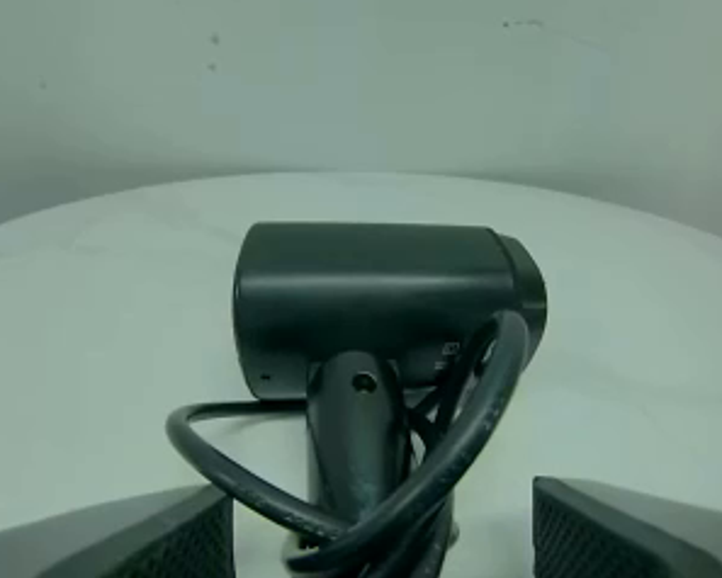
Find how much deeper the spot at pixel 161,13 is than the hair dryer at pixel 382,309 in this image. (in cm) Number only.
16.9
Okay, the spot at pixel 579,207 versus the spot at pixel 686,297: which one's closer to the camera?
spot at pixel 686,297
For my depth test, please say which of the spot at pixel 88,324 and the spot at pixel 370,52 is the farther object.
spot at pixel 370,52
